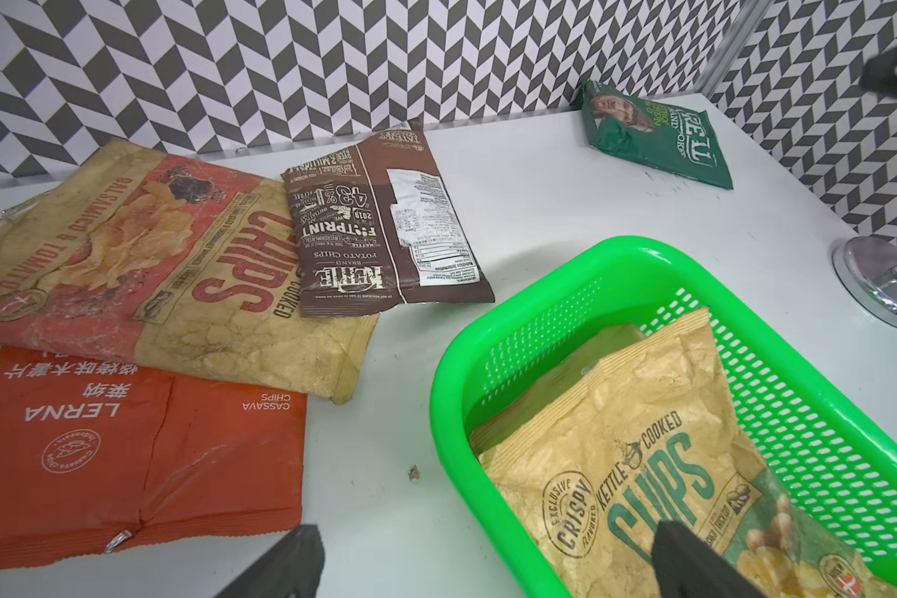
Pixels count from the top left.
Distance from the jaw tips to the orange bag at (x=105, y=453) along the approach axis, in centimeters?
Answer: About 9.6 cm along the axis.
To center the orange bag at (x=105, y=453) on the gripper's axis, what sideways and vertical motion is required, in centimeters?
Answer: It's 22.2 cm to the left and 7.1 cm down.
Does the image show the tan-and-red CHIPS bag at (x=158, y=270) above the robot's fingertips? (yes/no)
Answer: Yes.
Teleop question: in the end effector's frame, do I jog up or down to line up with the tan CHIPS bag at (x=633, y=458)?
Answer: Move the gripper down.
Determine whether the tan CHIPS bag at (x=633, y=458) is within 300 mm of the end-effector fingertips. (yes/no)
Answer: yes
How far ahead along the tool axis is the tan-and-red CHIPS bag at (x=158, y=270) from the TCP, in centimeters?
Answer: Close to 19.1 cm.
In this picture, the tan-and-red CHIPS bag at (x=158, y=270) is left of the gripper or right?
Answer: Left, no doubt.
